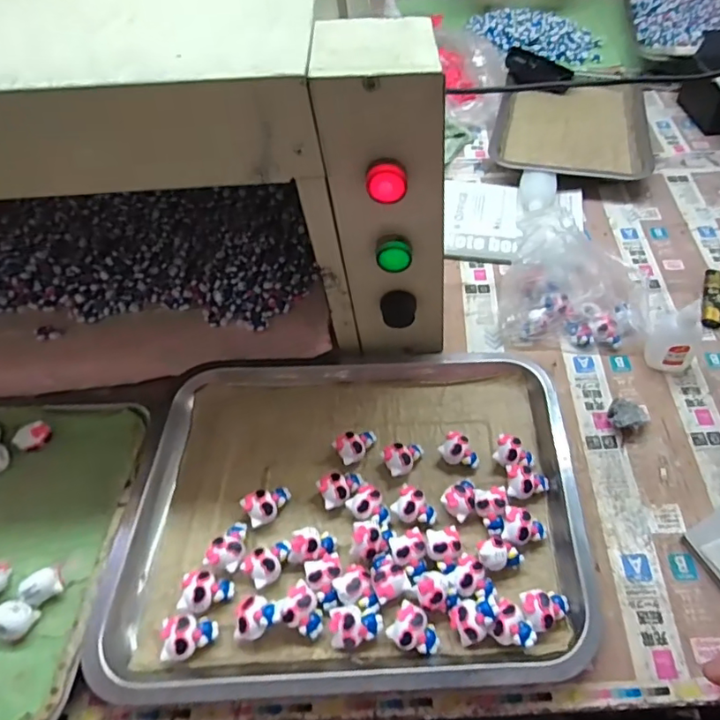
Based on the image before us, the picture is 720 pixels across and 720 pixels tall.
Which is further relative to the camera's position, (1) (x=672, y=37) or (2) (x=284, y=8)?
(1) (x=672, y=37)

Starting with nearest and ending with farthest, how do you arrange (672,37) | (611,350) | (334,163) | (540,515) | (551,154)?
(334,163), (540,515), (611,350), (551,154), (672,37)

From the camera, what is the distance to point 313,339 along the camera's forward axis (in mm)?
531

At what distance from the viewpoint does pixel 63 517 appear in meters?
0.475

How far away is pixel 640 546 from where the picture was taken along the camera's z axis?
0.389m

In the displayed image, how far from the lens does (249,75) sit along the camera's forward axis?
310 millimetres

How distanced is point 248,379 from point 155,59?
273 mm

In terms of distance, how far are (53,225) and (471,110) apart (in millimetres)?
538

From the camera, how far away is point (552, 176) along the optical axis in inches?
24.15

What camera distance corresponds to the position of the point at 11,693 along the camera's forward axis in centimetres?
40.2

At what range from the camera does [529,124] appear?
0.690 metres

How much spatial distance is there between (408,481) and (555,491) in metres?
0.121

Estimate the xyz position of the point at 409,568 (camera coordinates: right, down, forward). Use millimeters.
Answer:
(41, 153, 397)

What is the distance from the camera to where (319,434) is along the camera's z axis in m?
0.484

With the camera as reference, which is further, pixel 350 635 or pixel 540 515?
pixel 540 515

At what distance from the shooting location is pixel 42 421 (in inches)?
20.05

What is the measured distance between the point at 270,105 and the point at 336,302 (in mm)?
180

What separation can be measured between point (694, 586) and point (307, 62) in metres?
0.450

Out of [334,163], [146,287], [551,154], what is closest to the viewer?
[334,163]

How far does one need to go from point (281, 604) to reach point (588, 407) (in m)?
0.303

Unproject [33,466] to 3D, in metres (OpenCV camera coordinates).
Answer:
(-0.267, 0.087, 0.502)

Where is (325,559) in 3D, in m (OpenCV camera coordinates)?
(-0.020, 0.146, 0.407)

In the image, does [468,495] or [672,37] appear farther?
[672,37]
